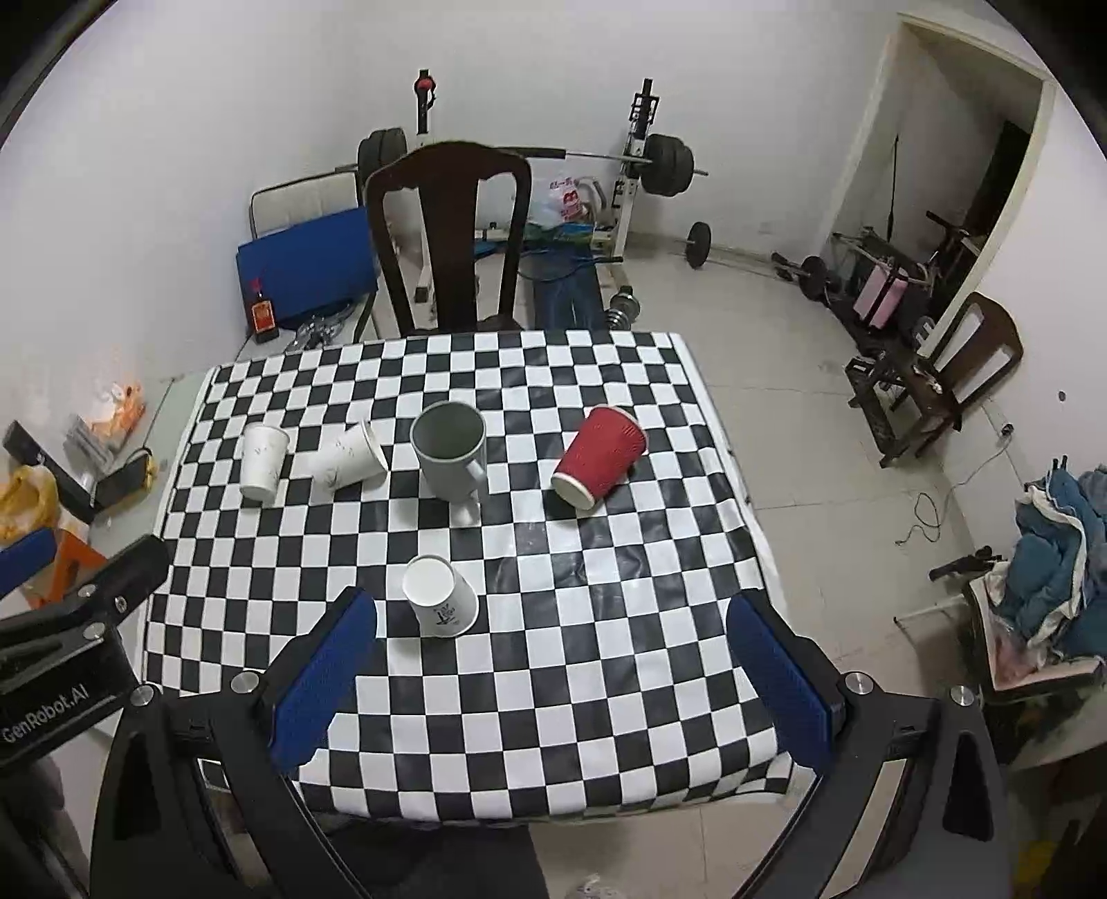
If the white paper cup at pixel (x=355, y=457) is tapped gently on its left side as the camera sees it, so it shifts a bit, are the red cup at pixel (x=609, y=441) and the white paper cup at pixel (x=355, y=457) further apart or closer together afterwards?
Closer together.

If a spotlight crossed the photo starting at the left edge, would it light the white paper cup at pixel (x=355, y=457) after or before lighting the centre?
Before.

